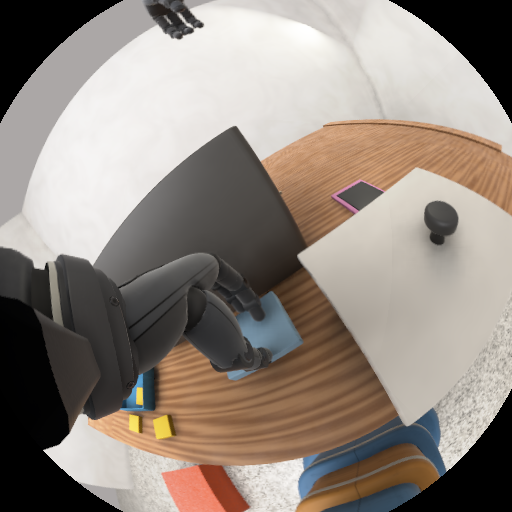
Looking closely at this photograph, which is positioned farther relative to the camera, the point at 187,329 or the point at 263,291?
the point at 263,291

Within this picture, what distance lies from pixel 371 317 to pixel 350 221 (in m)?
0.09

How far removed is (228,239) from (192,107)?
1.55 meters

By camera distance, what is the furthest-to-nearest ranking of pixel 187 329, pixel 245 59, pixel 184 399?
1. pixel 245 59
2. pixel 184 399
3. pixel 187 329

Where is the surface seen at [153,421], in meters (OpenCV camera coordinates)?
(-0.190, 0.307, 0.175)

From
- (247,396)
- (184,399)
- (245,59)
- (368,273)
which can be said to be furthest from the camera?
(245,59)

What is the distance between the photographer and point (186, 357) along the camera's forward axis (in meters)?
0.27

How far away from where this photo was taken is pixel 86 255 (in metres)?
1.40

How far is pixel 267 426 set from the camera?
13.1 centimetres

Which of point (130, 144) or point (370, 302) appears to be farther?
point (130, 144)

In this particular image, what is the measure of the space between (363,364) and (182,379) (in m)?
0.28

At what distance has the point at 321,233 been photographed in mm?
295

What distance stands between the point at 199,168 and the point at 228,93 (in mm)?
1561

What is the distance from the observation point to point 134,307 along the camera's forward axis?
2.00 inches

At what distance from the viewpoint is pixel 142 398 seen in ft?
0.72

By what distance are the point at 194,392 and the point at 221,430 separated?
0.271ft

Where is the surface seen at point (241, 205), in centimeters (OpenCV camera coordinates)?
(-1.6, -5.6, 18.7)

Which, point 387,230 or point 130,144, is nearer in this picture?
point 387,230

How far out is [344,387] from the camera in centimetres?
12.7

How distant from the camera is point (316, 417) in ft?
0.39

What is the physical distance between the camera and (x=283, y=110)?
1185 mm

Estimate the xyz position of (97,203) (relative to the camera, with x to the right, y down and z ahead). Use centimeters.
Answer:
(-160.0, -53.0, 117.8)

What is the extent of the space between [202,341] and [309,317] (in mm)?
165
